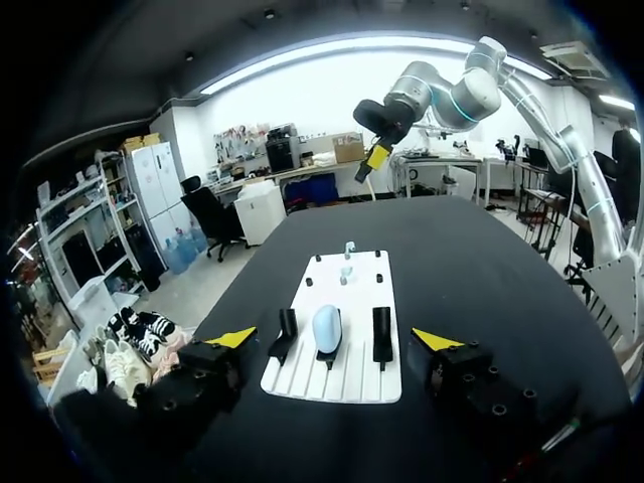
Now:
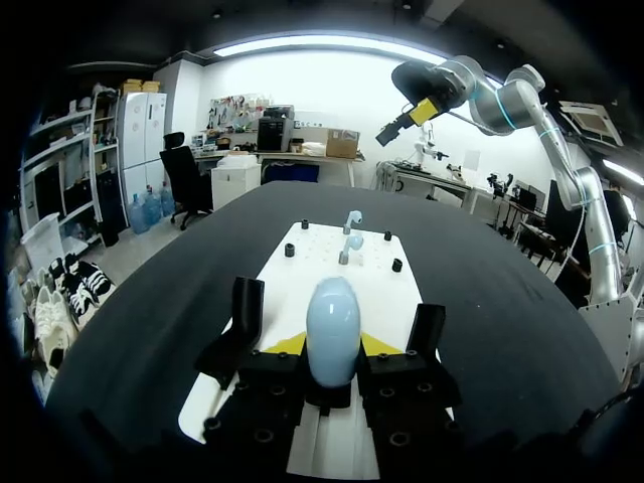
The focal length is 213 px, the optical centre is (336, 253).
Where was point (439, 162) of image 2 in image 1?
[444, 142]
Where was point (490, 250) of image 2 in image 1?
[476, 239]
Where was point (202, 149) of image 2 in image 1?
[220, 183]
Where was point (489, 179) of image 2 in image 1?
[498, 145]
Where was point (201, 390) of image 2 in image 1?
[270, 368]
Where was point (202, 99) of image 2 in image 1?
[205, 137]
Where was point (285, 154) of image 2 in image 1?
[299, 170]
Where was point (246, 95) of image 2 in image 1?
[245, 123]
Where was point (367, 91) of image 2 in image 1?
[358, 90]
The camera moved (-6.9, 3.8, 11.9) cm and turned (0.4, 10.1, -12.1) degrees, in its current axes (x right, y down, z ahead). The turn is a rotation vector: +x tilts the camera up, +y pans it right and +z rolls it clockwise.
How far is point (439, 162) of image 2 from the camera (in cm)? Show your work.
In image 1: (444, 142)
Lens distortion: too large to triangulate
Depth ≈ 236.2 cm
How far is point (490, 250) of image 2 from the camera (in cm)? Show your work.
In image 1: (476, 239)
Lens distortion: too large to triangulate
Depth ≈ 35.5 cm
